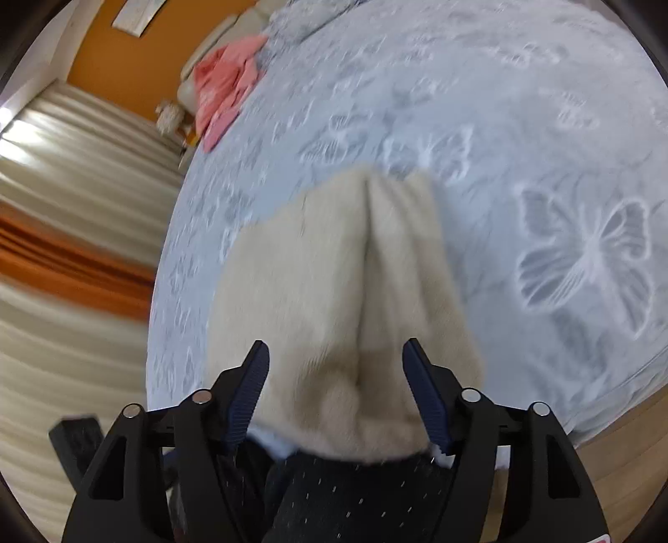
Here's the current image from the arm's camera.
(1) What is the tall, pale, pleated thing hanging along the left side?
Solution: A curtain
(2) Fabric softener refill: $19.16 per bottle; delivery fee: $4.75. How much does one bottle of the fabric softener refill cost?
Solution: One bottle of the fabric softener refill costs $19.16.
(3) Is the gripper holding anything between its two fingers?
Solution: No, its fingers are open and it doesn't appear to be holding anything.
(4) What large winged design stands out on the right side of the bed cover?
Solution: A butterfly
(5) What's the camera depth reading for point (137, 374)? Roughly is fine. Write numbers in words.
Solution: One hundred eleven centimetres.
